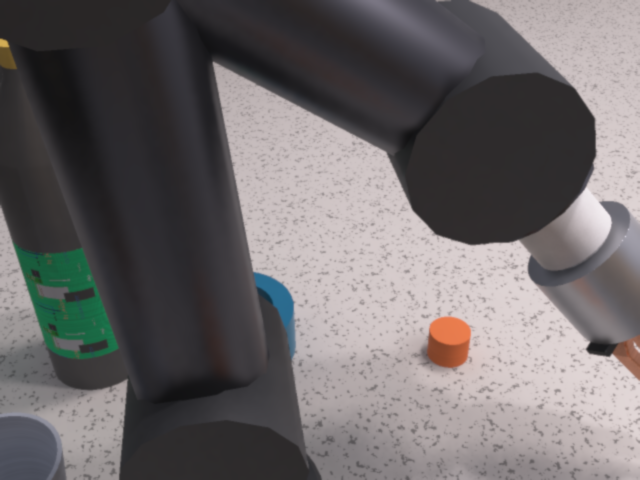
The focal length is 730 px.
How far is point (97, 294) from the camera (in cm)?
60.9
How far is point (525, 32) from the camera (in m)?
1.37
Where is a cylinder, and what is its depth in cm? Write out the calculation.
Location: (448, 342)
Endpoints: (446, 367), (451, 317)
Size in the image = √((451 - 446)² + (367 - 317)²) = 50 px
True size ≈ 4.6 cm
Depth = focal length · true size / size in the image = 730 · 4.6 / 50 = 67.2 cm
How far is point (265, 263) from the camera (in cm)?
81.2
